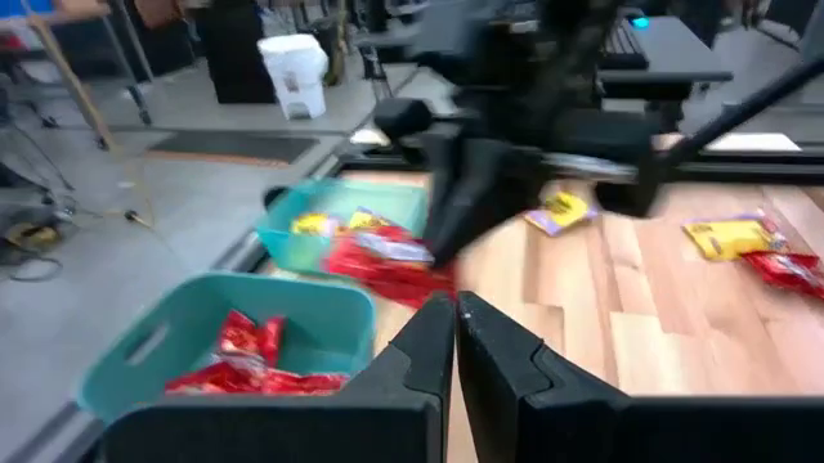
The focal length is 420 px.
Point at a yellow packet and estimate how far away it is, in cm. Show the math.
Location: (734, 237)
Edges: (696, 243), (775, 232)
Size in pixels = sqrt((775 - 696)^2 + (243 - 232)^2) = 80 px
Physical size: about 9.1 cm
Depth = focal length * physical size / size in pixels = 420 * 9.1 / 80 = 47.8 cm
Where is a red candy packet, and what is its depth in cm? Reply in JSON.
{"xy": [402, 278], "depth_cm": 23.3}
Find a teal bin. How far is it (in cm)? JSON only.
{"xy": [164, 347], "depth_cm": 36.8}
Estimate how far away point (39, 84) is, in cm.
376.8
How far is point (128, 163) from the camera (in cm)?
319.1
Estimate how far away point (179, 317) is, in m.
0.38
